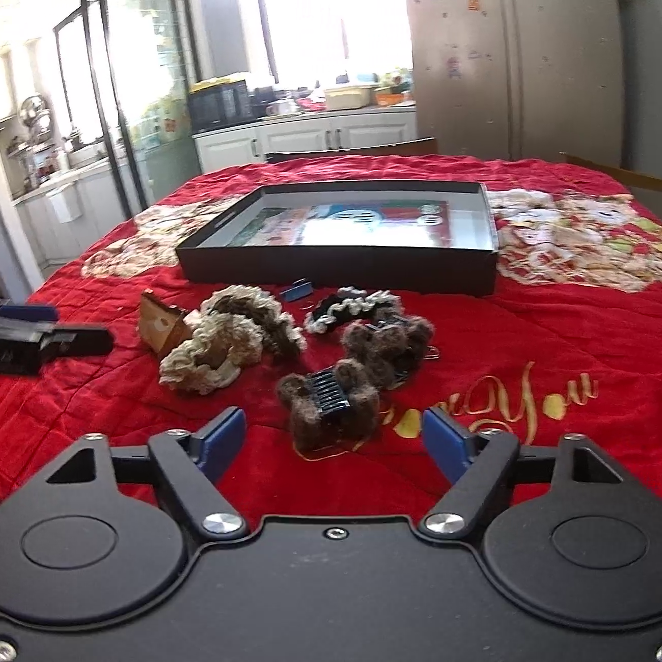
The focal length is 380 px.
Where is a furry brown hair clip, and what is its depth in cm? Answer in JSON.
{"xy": [333, 405], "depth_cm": 19.8}
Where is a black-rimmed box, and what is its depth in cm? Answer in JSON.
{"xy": [415, 235], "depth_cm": 40.6}
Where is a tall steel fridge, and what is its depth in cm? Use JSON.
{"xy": [514, 79], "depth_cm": 114.7}
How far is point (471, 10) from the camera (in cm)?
102.6
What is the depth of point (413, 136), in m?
1.737
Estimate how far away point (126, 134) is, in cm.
164.8
